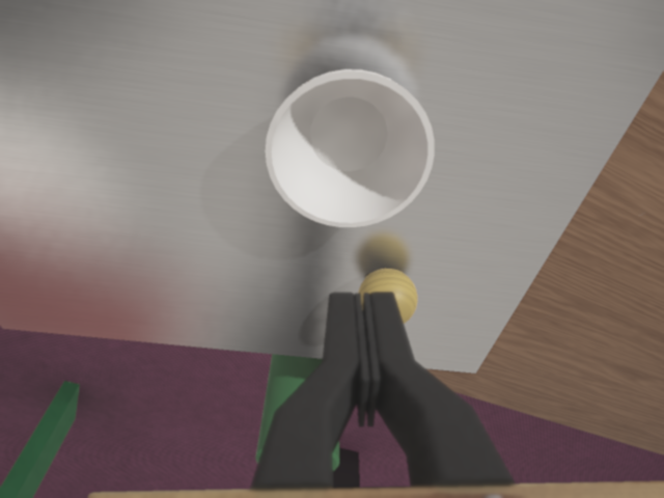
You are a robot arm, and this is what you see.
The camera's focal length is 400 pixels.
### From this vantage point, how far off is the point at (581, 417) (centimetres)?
40 cm.

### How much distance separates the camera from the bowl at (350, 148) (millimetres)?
219 mm.

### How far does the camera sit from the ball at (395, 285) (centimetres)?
25 cm.

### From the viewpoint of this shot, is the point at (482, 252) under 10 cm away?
No.

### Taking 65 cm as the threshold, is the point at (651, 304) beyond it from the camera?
No.

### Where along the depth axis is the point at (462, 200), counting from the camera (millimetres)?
244 mm.

